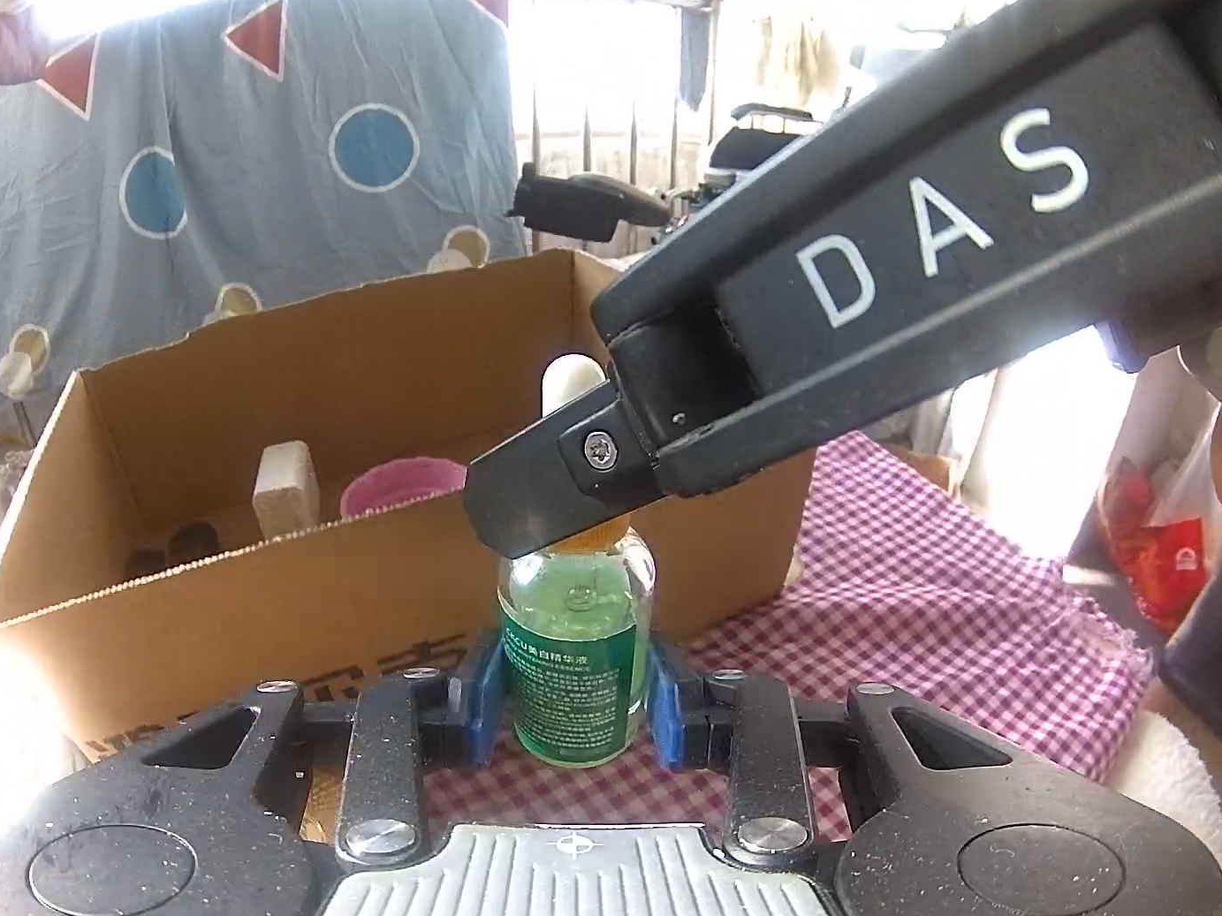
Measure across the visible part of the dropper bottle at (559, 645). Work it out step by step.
Real size: about 2.7 cm
Endpoints: (505, 651), (648, 637)
Size in the image = sqrt((648 - 505)^2 + (651 - 637)^2) = 144 px
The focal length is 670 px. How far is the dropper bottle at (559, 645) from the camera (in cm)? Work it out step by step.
Distance = focal length * real size / size in the image = 670 * 2.7 / 144 = 12.6 cm
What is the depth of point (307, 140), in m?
1.200
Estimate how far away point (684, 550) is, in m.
0.228
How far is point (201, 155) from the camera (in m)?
1.100
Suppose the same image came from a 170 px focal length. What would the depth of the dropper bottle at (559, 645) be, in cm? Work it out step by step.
Distance = focal length * real size / size in the image = 170 * 2.7 / 144 = 3.2 cm
